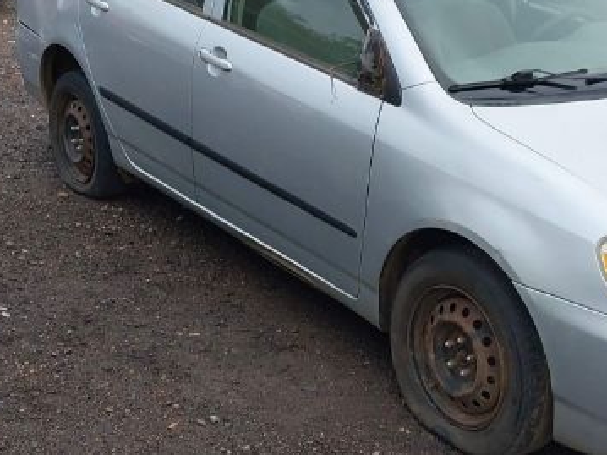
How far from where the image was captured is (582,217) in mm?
2920

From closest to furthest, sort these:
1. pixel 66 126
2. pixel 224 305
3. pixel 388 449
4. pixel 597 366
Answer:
pixel 597 366 → pixel 388 449 → pixel 224 305 → pixel 66 126

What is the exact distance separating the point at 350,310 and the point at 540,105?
1095 mm

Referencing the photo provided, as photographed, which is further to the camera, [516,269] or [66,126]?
[66,126]

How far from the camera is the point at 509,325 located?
121 inches

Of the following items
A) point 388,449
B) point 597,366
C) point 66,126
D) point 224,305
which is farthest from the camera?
point 66,126

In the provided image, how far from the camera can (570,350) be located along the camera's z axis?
2914mm

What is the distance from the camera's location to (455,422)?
11.0ft

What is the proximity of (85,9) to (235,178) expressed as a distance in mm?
1353

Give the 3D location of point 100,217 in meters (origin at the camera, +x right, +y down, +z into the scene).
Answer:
(-0.94, -0.05, 5.22)

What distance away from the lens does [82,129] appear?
17.4 feet

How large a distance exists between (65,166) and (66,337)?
5.32 feet

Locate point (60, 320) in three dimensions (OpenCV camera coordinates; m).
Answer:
(-0.91, 0.35, 4.20)

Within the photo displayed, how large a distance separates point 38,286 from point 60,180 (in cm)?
128

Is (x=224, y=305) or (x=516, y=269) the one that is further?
(x=224, y=305)

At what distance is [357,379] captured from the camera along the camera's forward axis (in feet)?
12.5

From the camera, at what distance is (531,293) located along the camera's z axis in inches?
118

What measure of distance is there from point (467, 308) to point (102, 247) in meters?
2.11

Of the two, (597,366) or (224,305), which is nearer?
(597,366)

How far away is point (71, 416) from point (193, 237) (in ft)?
5.24

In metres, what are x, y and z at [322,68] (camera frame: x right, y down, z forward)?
(0.06, -0.54, 3.75)

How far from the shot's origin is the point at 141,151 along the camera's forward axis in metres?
4.74

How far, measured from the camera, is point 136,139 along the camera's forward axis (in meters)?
4.75
